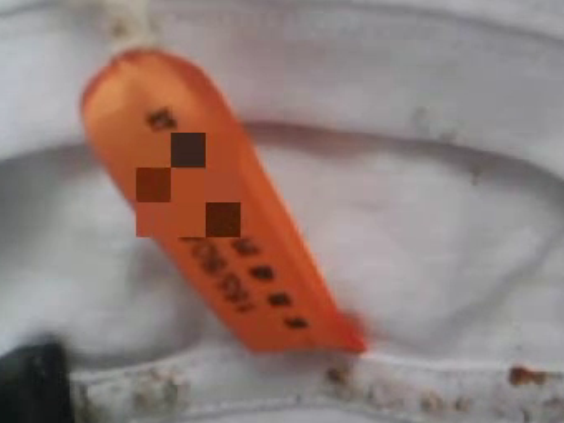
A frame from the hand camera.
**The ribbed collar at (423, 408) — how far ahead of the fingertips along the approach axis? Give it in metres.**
0.006

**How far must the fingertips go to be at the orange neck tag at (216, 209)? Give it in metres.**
0.040

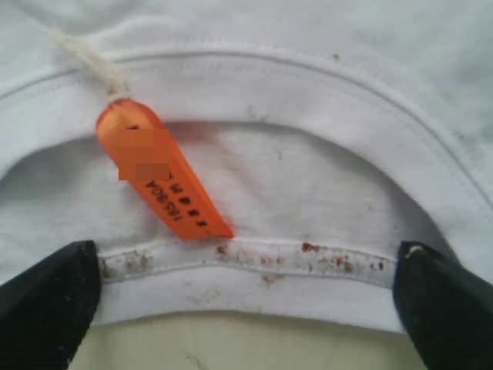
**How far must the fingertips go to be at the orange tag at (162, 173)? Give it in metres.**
0.042

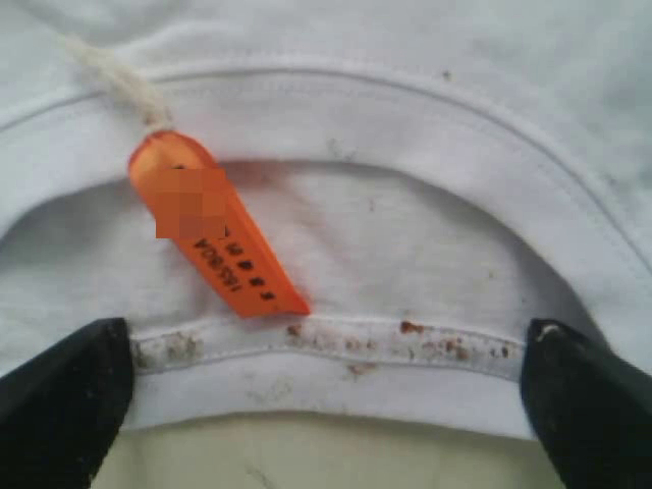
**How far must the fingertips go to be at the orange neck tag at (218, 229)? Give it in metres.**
0.042

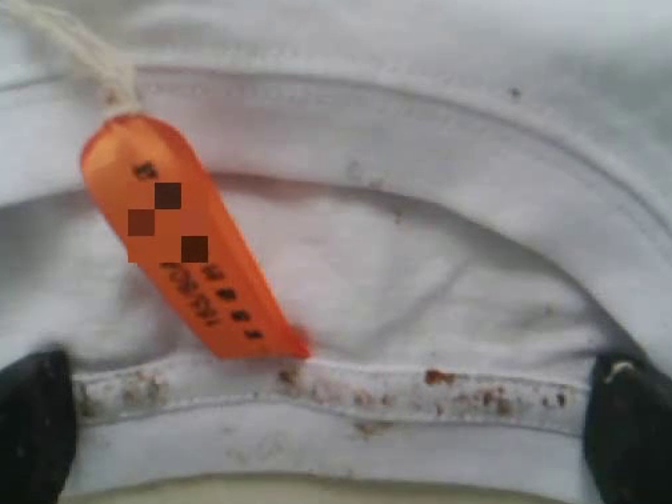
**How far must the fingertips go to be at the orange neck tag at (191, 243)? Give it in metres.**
0.040

